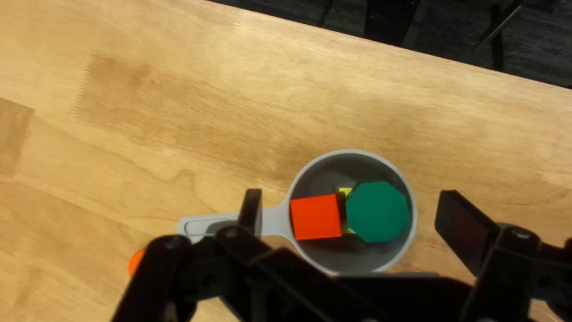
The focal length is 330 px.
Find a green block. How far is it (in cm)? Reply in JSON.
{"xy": [377, 212], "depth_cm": 21.2}
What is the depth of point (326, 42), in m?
0.280
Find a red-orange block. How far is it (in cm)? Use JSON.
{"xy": [315, 217], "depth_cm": 21.6}
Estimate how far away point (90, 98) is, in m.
0.323
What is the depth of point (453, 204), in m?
0.144
